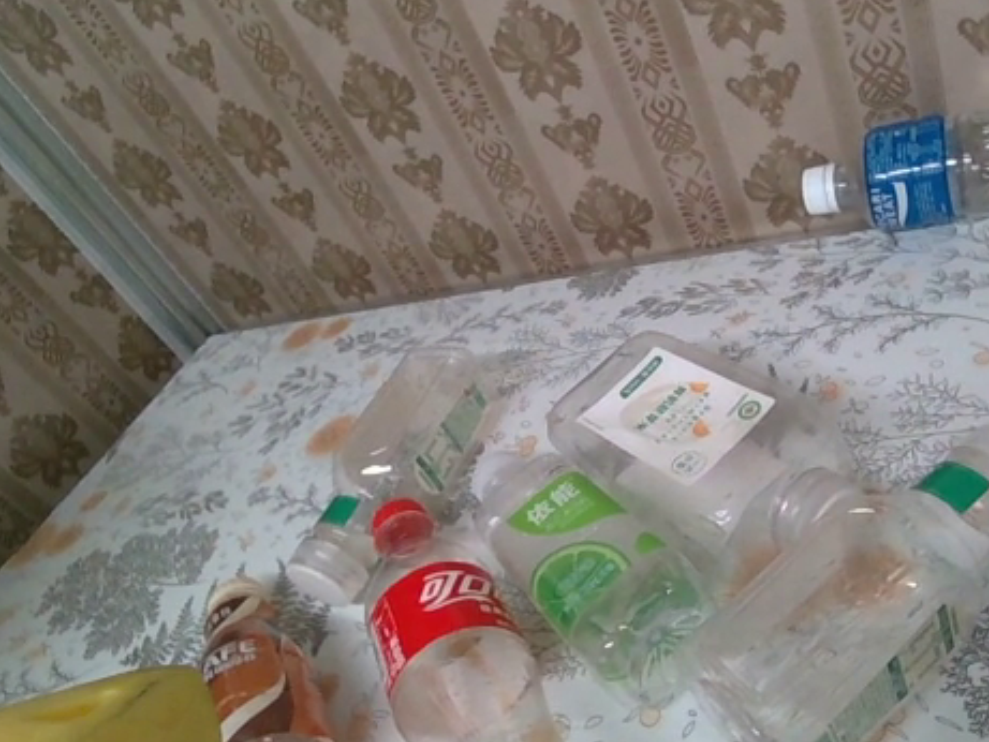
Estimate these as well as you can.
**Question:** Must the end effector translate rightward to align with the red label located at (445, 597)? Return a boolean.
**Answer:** False

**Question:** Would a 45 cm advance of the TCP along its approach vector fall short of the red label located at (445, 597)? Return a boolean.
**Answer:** False

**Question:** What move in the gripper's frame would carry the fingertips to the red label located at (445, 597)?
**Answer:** Left 7.5 cm, down 16.5 cm, forward 21.8 cm

